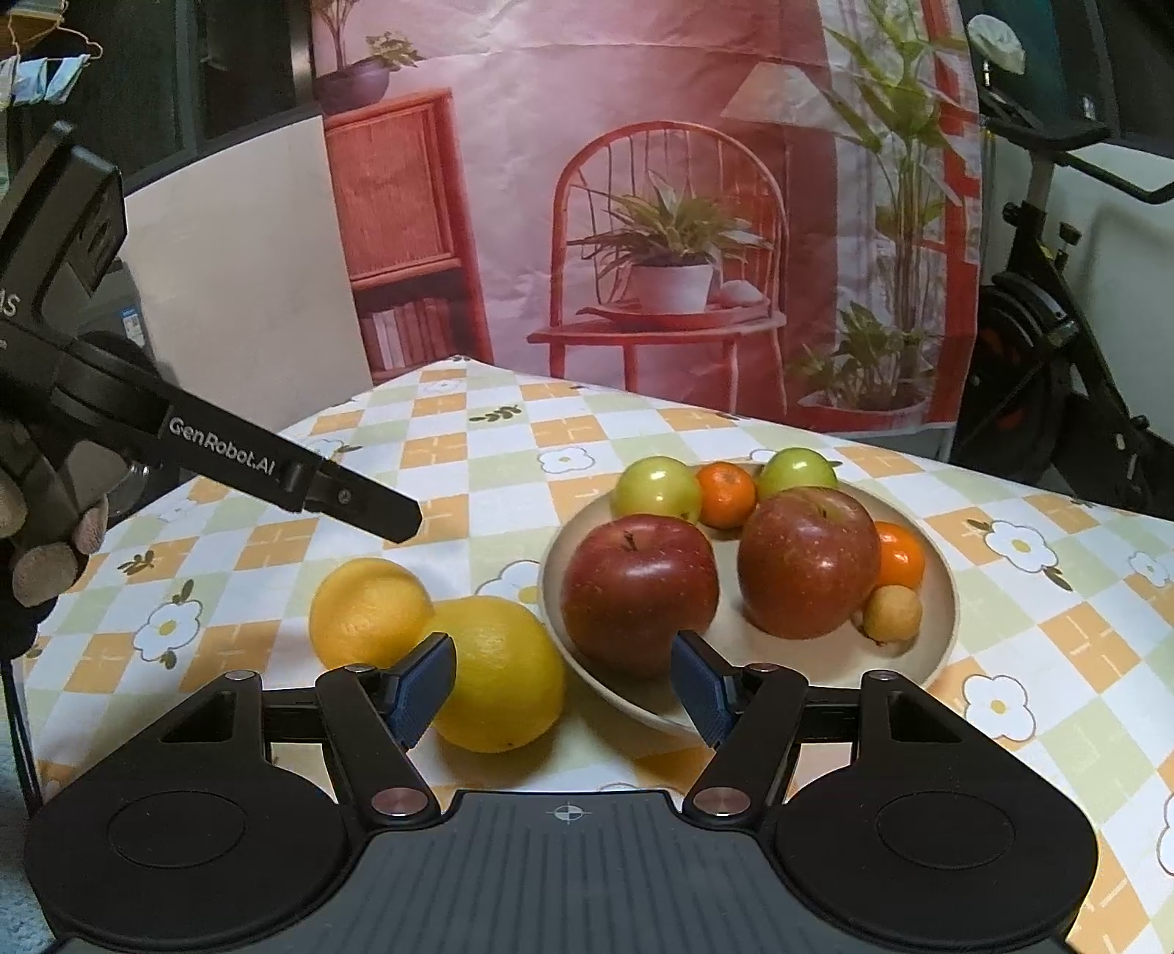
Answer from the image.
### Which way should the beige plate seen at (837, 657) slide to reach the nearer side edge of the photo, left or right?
Right.

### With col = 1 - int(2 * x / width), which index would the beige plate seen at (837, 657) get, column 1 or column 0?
Column 0.

